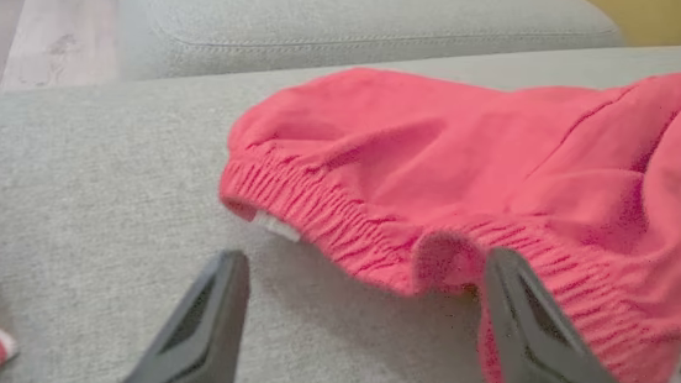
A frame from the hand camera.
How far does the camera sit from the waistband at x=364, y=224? 18.8 cm
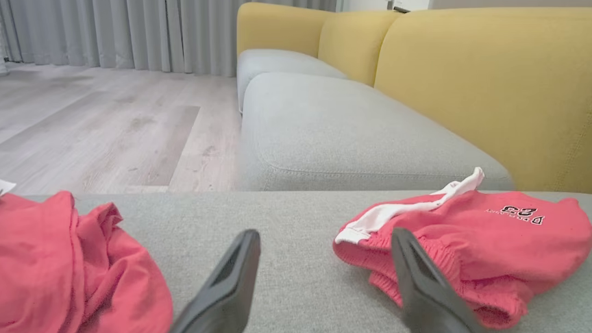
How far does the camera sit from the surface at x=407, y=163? 63.4 cm
